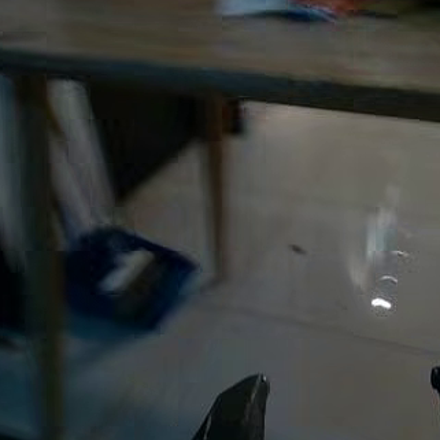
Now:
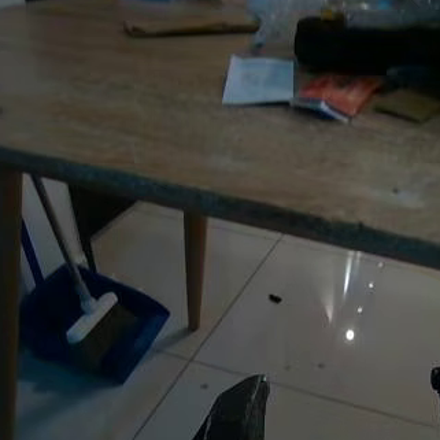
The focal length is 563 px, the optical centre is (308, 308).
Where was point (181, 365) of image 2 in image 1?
[212, 313]
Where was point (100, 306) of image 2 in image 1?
[133, 261]
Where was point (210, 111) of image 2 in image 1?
[211, 23]
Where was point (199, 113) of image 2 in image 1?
[202, 23]
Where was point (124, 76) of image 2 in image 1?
[138, 5]
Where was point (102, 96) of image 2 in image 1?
[119, 18]
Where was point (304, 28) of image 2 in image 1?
out of view
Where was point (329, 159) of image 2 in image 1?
[312, 45]
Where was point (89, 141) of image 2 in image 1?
[111, 45]
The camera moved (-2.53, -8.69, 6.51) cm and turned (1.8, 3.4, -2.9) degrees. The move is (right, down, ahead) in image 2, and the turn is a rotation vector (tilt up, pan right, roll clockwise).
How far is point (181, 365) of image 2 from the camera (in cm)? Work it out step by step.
In image 1: (212, 313)
Lens distortion: small
Without the rotation = (212, 313) rotated by (-1.8, -3.4, 2.9) degrees = (177, 325)
Shift in y = 325 - 365 = -40 px
Pixels from centre = 325 - 308 = 17 px
Depth = (focal length * move down - pixels from centre * move ahead) / shift = (563 * (-8.69) - 17 * 6.51) / (-40) = (-4892.47 - 110.67) / (-40) = -5003.14 / (-40) = 125.1 cm
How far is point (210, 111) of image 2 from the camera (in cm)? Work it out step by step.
In image 1: (211, 23)
Lens distortion: small
Without the rotation = (211, 23) rotated by (-1.8, -3.4, 2.9) degrees = (192, 37)
Shift in y = 37 - 111 = -74 px
Pixels from centre = 37 - 308 = -271 px
Depth = (focal length * move down - pixels from centre * move ahead) / shift = (563 * (-8.69) - (-271) * 6.51) / (-74) = (-4892.47 - (-1764.21)) / (-74) = -3128.26 / (-74) = 42.3 cm
